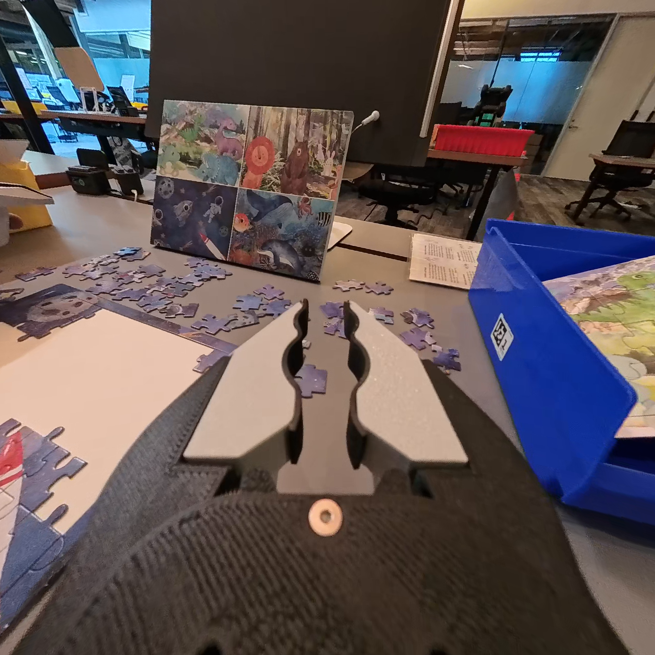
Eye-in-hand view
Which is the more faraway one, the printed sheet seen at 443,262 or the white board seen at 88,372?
The printed sheet.

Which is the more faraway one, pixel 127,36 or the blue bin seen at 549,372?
Pixel 127,36.

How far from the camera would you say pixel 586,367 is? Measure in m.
0.150 m.

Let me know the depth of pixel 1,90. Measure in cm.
376.3 cm.

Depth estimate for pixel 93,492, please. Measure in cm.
17.1 cm.

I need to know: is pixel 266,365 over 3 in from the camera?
Yes.

